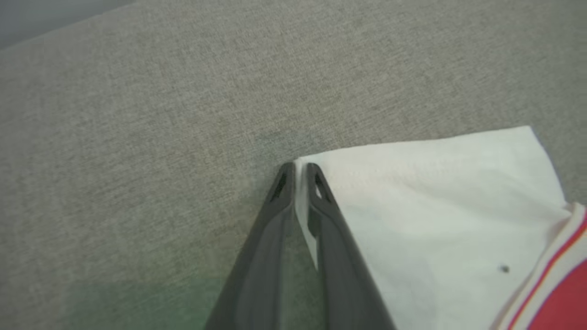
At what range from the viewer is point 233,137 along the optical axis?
9.8 cm

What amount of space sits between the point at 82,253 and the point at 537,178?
20.7 centimetres

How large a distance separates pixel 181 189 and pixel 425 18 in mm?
157

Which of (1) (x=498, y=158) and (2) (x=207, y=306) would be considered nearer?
(2) (x=207, y=306)

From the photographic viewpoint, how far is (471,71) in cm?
11.9

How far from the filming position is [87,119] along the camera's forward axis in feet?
0.308

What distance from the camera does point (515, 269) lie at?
0.312 ft

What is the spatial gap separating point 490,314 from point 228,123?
5.49 inches

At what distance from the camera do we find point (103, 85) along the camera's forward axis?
0.324 ft

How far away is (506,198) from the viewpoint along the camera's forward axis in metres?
0.102

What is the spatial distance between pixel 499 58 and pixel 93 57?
21.6cm

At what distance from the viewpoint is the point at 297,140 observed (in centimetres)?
10.0

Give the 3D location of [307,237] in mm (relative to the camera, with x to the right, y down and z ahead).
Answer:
(6, 33, 93)

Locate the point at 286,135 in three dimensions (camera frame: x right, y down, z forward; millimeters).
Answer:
(-3, -10, 100)

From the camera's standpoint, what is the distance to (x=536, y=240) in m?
0.099

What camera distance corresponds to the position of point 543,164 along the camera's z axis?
0.363 ft

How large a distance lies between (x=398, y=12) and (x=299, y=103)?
0.083m

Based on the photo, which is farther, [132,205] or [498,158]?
[498,158]

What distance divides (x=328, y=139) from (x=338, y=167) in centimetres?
1.4

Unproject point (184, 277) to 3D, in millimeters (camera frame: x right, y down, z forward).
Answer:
(-42, 46, 85)
